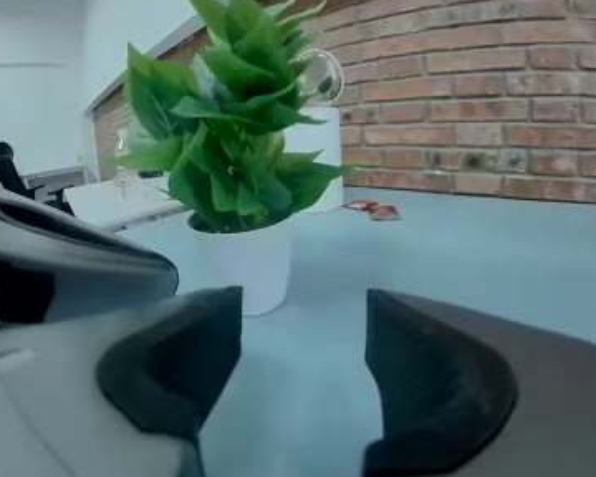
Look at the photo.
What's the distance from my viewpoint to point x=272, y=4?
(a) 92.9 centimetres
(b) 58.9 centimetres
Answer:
(b) 58.9 centimetres
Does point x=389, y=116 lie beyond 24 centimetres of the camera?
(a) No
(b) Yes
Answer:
(b) Yes
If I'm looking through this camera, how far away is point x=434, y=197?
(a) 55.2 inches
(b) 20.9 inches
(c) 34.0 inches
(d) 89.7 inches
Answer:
(b) 20.9 inches
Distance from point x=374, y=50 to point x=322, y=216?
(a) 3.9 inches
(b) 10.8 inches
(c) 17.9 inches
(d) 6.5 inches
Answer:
(c) 17.9 inches
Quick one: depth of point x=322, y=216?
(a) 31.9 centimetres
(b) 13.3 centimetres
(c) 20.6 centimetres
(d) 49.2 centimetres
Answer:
(d) 49.2 centimetres
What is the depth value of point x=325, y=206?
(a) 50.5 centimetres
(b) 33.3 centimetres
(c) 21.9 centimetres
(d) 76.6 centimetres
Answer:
(a) 50.5 centimetres
